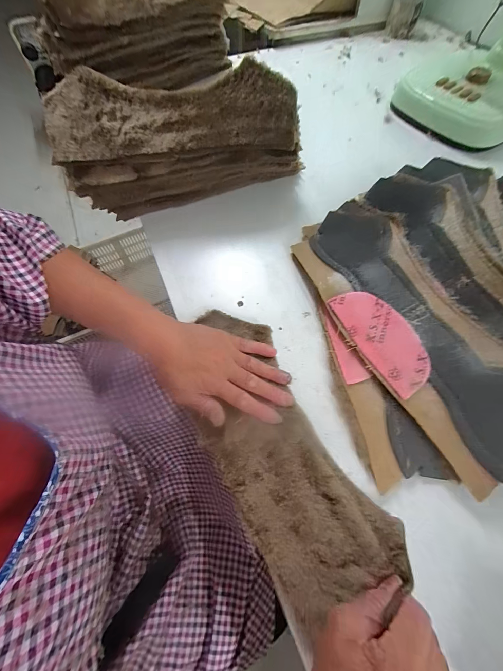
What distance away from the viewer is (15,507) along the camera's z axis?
0.195 m

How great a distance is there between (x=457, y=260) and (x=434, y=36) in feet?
3.251

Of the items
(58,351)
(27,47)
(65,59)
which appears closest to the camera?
(58,351)

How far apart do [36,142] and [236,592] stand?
223.7cm

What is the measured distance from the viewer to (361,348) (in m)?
0.319

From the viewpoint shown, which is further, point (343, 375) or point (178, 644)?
point (178, 644)

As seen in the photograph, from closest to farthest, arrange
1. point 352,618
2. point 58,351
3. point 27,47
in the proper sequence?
point 352,618 < point 58,351 < point 27,47

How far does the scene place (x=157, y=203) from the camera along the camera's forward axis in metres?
0.417

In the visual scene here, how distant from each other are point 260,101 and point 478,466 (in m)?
0.502

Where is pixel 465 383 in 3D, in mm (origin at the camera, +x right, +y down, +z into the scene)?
(217, 48, 283)

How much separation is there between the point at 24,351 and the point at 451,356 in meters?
0.431

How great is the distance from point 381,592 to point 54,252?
46.2 centimetres

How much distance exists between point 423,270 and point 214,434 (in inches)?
11.99

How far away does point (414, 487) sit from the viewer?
28.9cm

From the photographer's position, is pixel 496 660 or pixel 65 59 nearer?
pixel 496 660

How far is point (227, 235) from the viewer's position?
1.440ft

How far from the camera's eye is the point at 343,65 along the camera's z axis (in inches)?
26.94

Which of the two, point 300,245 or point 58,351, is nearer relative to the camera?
point 58,351

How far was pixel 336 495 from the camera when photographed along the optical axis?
0.266 metres

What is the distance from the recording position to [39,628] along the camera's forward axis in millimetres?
168

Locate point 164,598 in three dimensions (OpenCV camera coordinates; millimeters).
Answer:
(-117, 345, 359)

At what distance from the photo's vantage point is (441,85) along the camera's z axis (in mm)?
511

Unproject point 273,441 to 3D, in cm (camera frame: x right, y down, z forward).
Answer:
(2.1, 11.1, 28.5)
